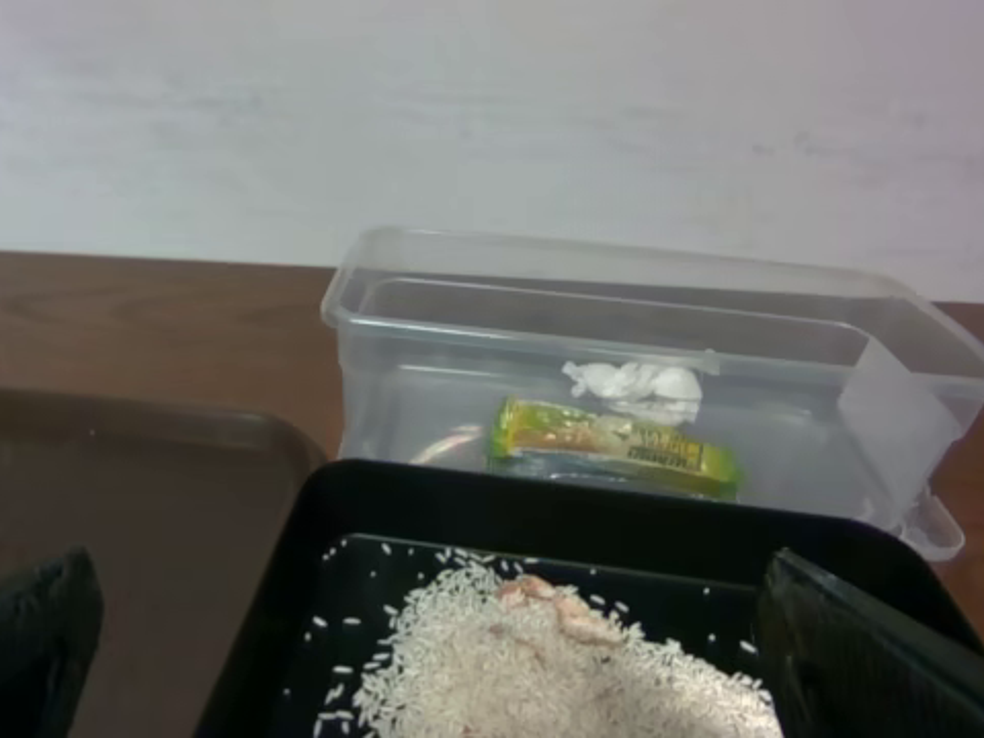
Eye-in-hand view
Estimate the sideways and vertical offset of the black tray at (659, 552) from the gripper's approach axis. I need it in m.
0.111 metres to the right, 0.136 metres down
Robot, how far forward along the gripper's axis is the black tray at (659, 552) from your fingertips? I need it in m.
0.174 metres
